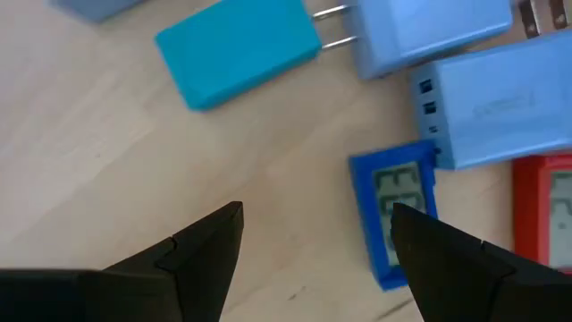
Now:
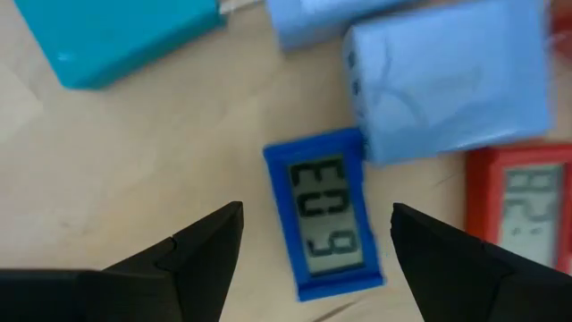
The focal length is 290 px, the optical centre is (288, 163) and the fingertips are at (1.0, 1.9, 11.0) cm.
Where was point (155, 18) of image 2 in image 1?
[273, 53]
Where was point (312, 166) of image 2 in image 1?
[391, 173]
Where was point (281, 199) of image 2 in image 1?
[365, 201]
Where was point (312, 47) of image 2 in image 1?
[385, 77]
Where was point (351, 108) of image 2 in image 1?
[419, 126]
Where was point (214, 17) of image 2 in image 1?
[313, 52]
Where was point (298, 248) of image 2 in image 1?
[381, 242]
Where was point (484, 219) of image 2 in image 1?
[534, 215]
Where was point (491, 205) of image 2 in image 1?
[540, 202]
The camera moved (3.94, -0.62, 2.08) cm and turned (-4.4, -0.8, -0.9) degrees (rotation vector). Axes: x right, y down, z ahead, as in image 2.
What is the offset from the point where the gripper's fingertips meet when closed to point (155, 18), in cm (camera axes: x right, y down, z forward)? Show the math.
In image 1: (273, 53)
Lens distortion: small
Without the rotation = (273, 53) rotated by (4.4, 0.8, 0.9) degrees = (279, 27)
Disparity in x = 279 - 155 = 124 px
Pixels from centre = 279 - 288 = -9 px
Depth = (focal length * move right - pixels from centre * move ahead) / disparity = (290 * 3.94 - (-9) * 2.08) / 124 = (1142.6 - (-18.72)) / 124 = 1161.32 / 124 = 9.4 cm
Right of the camera = (x - centre x) * depth / focal length = (155 - 288) * 9.4 / 290 = -4.3 cm
Down from the camera = (y - centre y) * depth / focal length = (18 - 163) * 9.4 / 290 = -4.7 cm
Offset = (right, down, depth) - fingertips = (-4.3, -4.7, 9.4) - (1.0, 1.9, 11.0) = (-5.3, -6.6, -1.6) cm
Would the fingertips close on that exact spot? no
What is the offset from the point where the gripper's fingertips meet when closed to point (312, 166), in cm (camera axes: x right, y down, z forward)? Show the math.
In image 1: (391, 173)
Lens distortion: small
Without the rotation = (391, 173) rotated by (4.4, 0.8, 0.9) degrees = (396, 152)
Disparity in x = 396 - 312 = 84 px
Pixels from centre = 396 - 288 = 108 px
Depth = (focal length * move right - pixels from centre * move ahead) / disparity = (290 * 3.94 - 108 * 2.08) / 84 = (1142.6 - 224.64) / 84 = 917.96 / 84 = 10.9 cm
Right of the camera = (x - centre x) * depth / focal length = (312 - 288) * 10.9 / 290 = 0.9 cm
Down from the camera = (y - centre y) * depth / focal length = (166 - 163) * 10.9 / 290 = 0.1 cm
Offset = (right, down, depth) - fingertips = (0.9, 0.1, 10.9) - (1.0, 1.9, 11.0) = (-0.1, -1.8, -0.1) cm
Would the fingertips close on that exact spot? maybe
